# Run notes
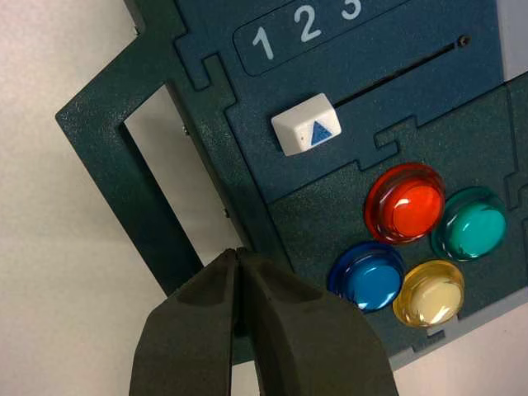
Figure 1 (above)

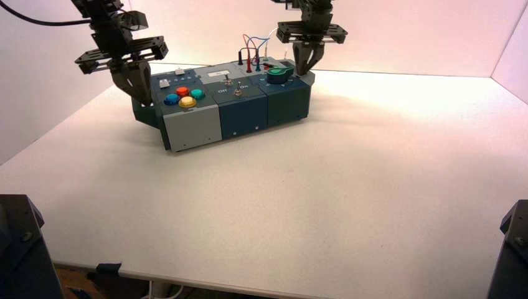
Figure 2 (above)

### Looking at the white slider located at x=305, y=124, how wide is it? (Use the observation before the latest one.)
19 mm.

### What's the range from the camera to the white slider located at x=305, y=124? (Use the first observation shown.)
107 mm.

